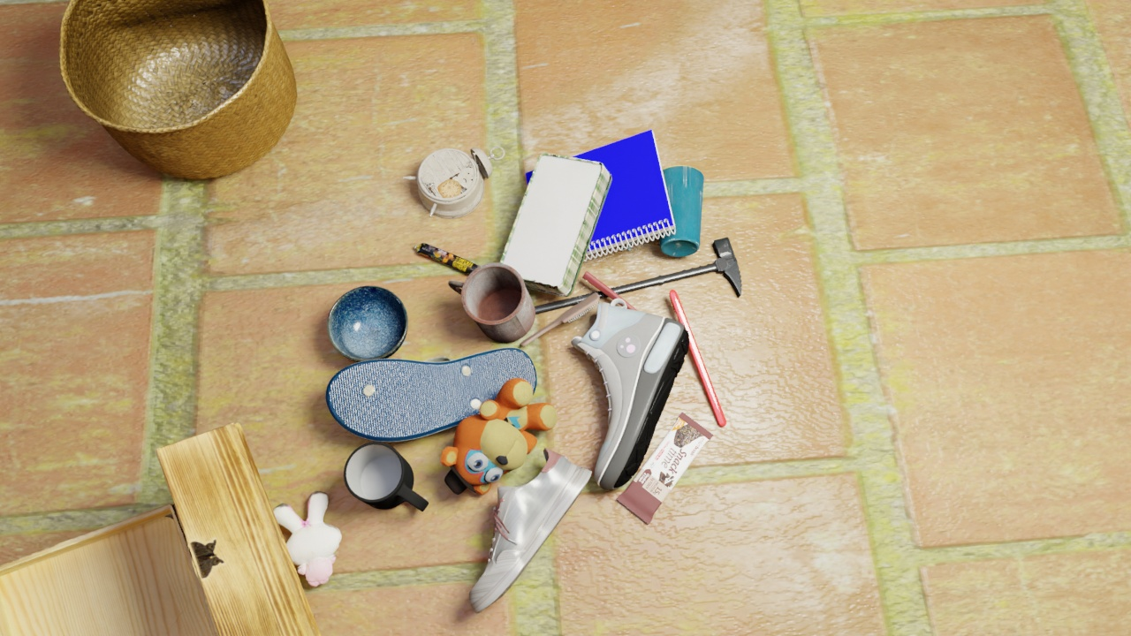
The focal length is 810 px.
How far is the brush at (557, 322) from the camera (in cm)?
118.4
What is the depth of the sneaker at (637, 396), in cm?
114.2
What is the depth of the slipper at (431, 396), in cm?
114.5
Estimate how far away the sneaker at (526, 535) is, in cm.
106.9
